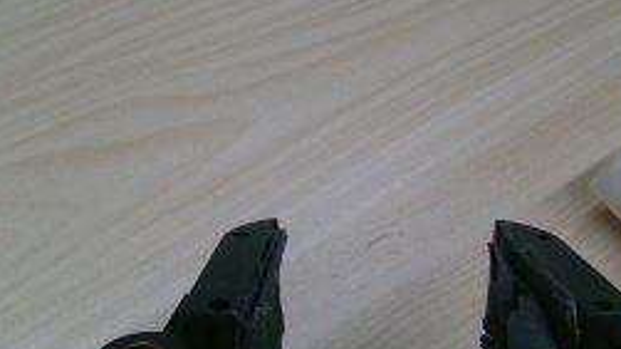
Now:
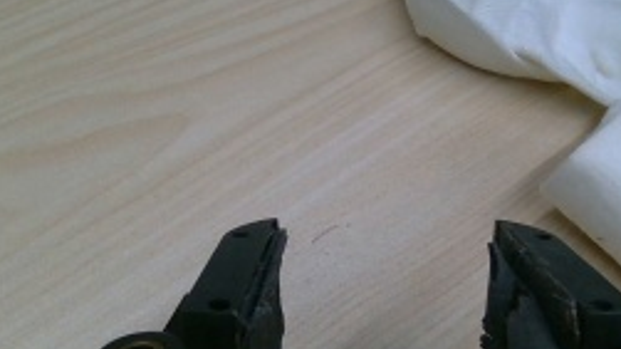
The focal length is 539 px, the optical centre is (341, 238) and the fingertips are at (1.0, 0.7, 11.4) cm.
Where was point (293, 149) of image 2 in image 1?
[347, 157]
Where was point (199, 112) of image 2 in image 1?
[254, 117]
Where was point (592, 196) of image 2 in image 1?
out of view
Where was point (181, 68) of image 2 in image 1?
[238, 73]
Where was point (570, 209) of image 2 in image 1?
[617, 203]
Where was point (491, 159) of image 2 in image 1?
[539, 169]
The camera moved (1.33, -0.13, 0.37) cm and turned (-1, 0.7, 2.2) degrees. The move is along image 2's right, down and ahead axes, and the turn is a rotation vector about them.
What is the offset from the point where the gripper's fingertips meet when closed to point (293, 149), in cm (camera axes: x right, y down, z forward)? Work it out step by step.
In image 1: (347, 157)
Lens distortion: small
Corrected for the turn = (347, 157) rotated by (1, -0.7, -2.2) degrees = (337, 147)
Shift in x = 337 − 293 = 44 px
Pixels from centre = 337 − 341 = -4 px
Depth = (focal length × move right − pixels from centre × move ahead) / shift = (539 × 1.33 − (-4) × 0.37) / 44 = (716.87 − (-1.48)) / 44 = 718.35 / 44 = 16.3 cm
Right of the camera = (x − centre x) × depth / focal length = (293 − 341) × 16.3 / 539 = -1.5 cm
Down from the camera = (y − centre y) × depth / focal length = (149 − 238) × 16.3 / 539 = -2.7 cm
Offset = (right, down, depth) − fingertips = (-1.5, -2.7, 16.3) − (1.0, 0.7, 11.4) = (-2.5, -3.4, 4.9) cm
Between the fingers? no
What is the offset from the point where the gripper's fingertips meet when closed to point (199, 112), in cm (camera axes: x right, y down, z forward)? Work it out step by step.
In image 1: (254, 117)
Lens distortion: small
Corrected for the turn = (254, 117) rotated by (1, -0.7, -2.2) degrees = (242, 110)
Shift in x = 242 − 199 = 43 px
Pixels from centre = 242 − 341 = -99 px
Depth = (focal length × move right − pixels from centre × move ahead) / shift = (539 × 1.33 − (-99) × 0.37) / 43 = (716.87 − (-36.63)) / 43 = 753.5 / 43 = 17.5 cm
Right of the camera = (x − centre x) × depth / focal length = (199 − 341) × 17.5 / 539 = -4.6 cm
Down from the camera = (y − centre y) × depth / focal length = (112 − 238) × 17.5 / 539 = -4.1 cm
Offset = (right, down, depth) − fingertips = (-4.6, -4.1, 17.5) − (1.0, 0.7, 11.4) = (-5.6, -4.8, 6.1) cm
Between the fingers? no
